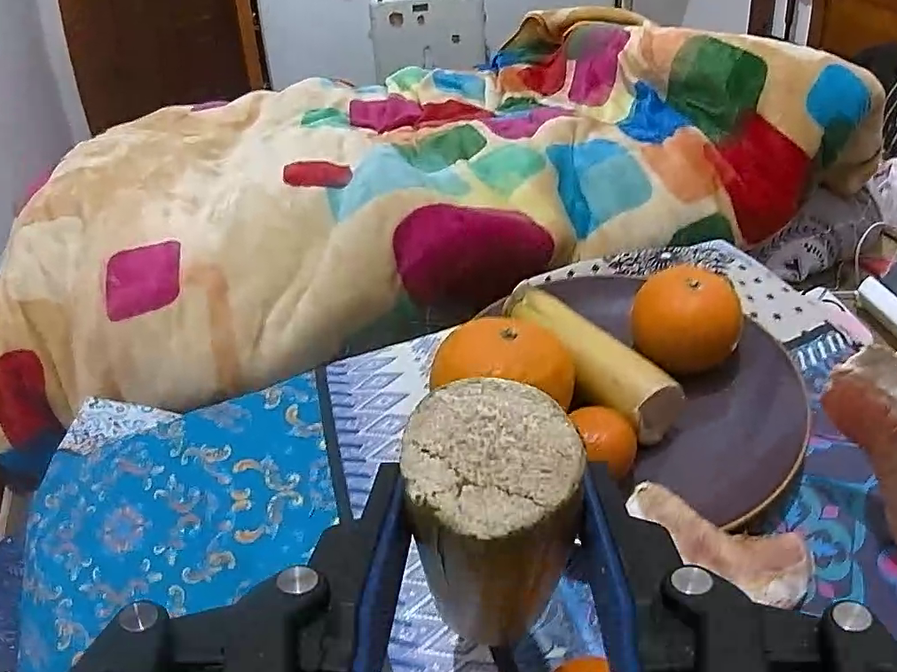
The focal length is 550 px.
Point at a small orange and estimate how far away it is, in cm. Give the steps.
Location: (604, 440)
Edges: (594, 405), (626, 475)
Size in the image = sqrt((626 - 594)^2 + (475 - 405)^2) = 77 px
Real size ≈ 3.4 cm
Depth = focal length * real size / size in the image = 550 * 3.4 / 77 = 24.3 cm
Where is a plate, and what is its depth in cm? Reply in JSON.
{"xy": [753, 442], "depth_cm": 24.6}
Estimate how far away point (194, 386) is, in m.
0.437
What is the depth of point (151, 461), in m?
0.263
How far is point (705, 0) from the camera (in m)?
1.561
